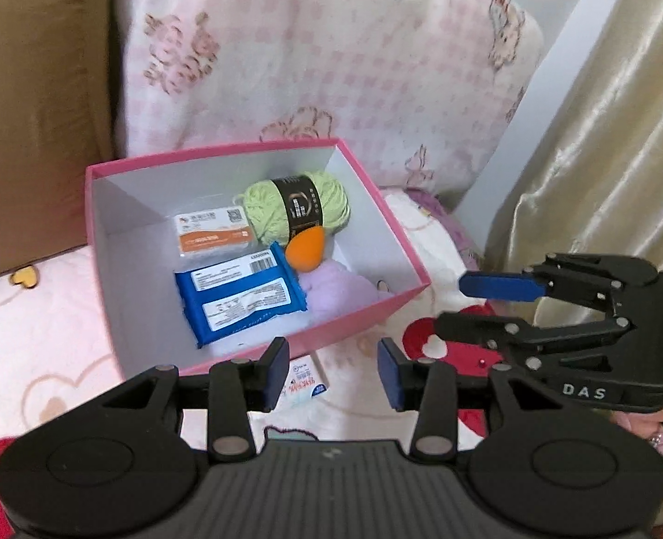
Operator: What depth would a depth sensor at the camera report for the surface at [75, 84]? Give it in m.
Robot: 0.195 m
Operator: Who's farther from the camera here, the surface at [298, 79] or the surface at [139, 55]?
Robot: the surface at [298, 79]
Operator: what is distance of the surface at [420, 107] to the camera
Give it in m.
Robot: 0.417 m
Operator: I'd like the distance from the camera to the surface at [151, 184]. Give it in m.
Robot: 0.307 m
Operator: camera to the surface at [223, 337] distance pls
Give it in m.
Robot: 0.332 m
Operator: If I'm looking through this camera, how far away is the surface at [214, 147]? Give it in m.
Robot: 0.312 m
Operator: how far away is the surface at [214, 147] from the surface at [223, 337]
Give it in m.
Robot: 0.189 m
